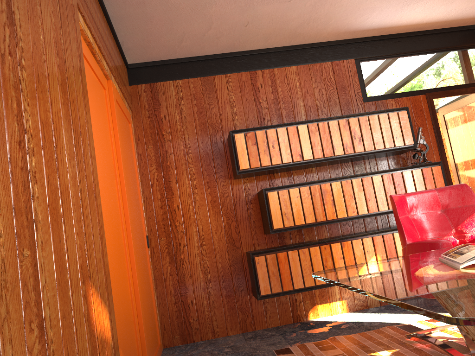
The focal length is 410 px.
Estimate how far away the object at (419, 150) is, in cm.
380.9
